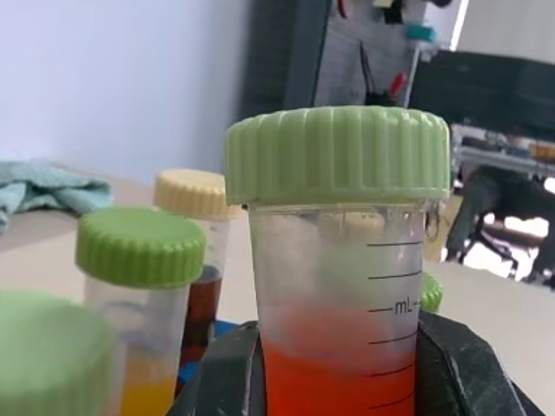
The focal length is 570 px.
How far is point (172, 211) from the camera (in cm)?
21.8
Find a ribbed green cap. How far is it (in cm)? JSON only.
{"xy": [312, 153], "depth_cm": 7.4}
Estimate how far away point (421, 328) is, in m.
0.09
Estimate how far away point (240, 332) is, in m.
0.09
